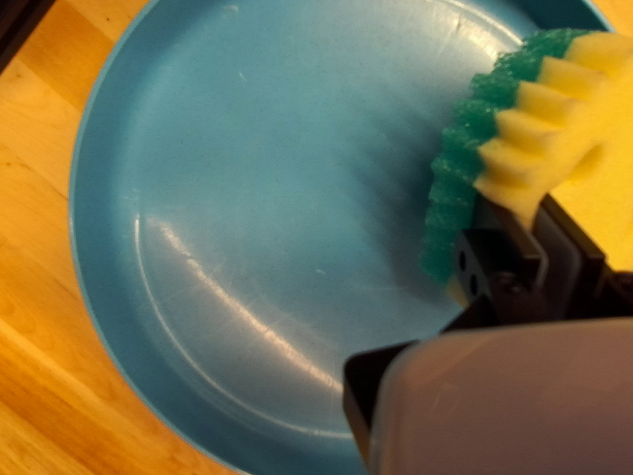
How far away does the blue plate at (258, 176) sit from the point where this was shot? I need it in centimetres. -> 21.7 cm
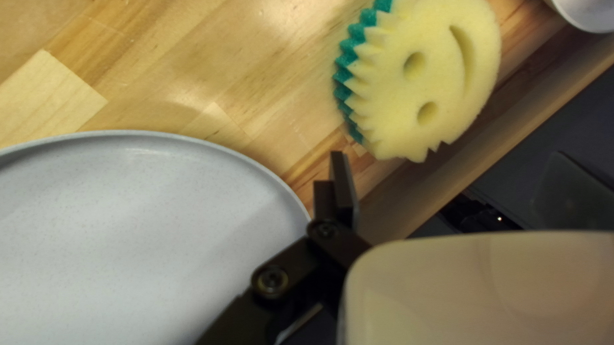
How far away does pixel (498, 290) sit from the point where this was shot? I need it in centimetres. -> 6.6 cm
